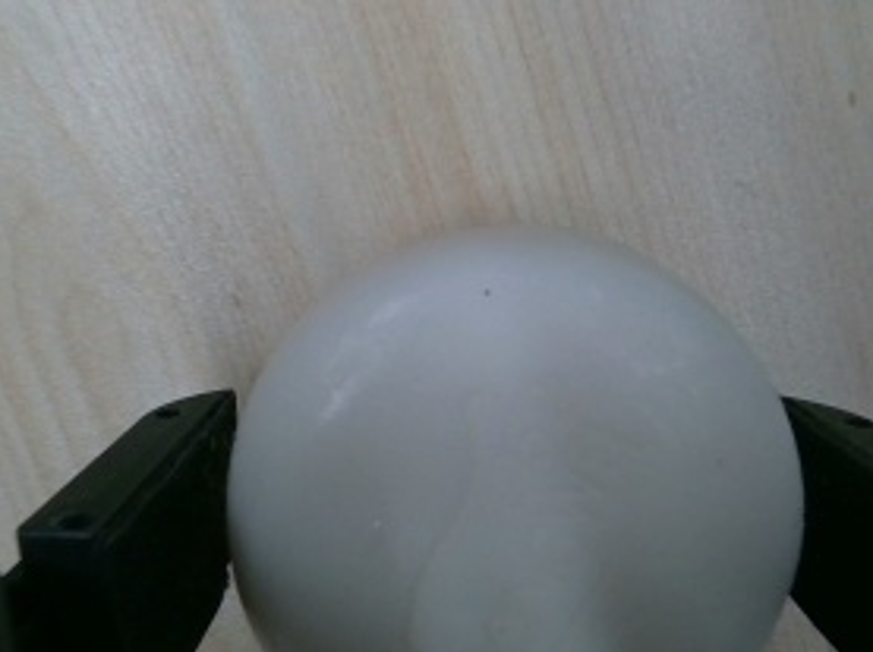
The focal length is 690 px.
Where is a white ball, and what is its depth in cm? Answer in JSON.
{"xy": [518, 492], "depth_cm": 6.2}
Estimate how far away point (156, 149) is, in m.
0.101
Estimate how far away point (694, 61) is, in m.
0.097
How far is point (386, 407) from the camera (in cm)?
6.2
